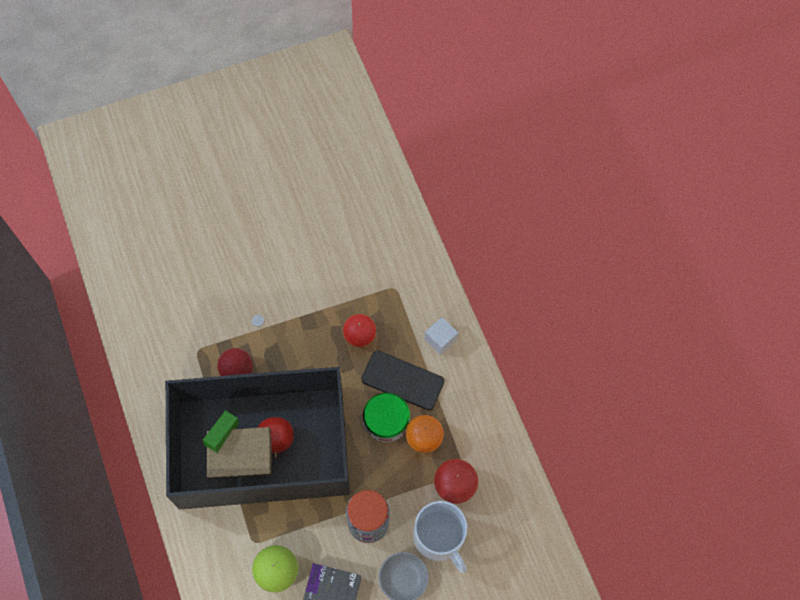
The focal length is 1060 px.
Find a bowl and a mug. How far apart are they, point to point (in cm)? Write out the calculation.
Bowl: at (403, 576), depth ≈ 181.9 cm
Mug: at (441, 533), depth ≈ 184.7 cm
Offset across the image ≈ 9.5 cm
Depth offset = 184.7 - 181.9 = 2.8 cm
Distance = sqrt(offset across the image^2 + depth offset^2) = sqrt(9.5^2 + 2.8^2) = 9.9 cm
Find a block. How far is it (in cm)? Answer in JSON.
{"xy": [441, 335], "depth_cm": 193.9}
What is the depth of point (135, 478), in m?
2.578
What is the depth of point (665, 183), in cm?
289.7
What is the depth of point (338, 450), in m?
1.899
